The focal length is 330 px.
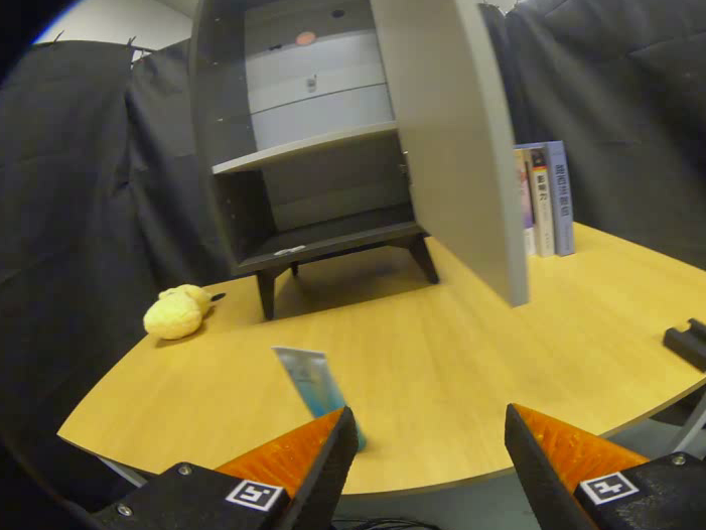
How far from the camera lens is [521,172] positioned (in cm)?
50.5

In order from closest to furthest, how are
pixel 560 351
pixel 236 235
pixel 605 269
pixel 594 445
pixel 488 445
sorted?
pixel 594 445 < pixel 488 445 < pixel 560 351 < pixel 605 269 < pixel 236 235

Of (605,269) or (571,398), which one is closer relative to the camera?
(571,398)

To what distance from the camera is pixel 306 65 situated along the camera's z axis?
0.698 metres

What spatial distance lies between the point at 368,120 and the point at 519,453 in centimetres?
80.4

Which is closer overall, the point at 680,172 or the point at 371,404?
the point at 371,404

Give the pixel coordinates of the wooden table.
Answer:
(465, 342)

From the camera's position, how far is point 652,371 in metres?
0.196

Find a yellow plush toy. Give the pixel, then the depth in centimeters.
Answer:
[177,311], 61.4 centimeters

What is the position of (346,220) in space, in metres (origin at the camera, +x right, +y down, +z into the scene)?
(-0.016, -0.114, 0.736)

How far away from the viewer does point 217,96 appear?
550 mm

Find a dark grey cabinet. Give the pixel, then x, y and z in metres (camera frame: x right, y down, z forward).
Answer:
(303,170), at (-0.130, -0.262, 0.780)

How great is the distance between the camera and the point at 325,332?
0.525 m

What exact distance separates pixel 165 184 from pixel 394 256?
0.870 m

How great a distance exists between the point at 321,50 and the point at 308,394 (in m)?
0.869

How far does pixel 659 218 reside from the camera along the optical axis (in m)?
0.633

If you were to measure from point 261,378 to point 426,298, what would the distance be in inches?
11.92

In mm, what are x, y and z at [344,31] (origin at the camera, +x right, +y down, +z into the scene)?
(-75, -702, 667)

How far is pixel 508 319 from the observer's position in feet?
1.290

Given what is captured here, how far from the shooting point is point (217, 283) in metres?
1.018
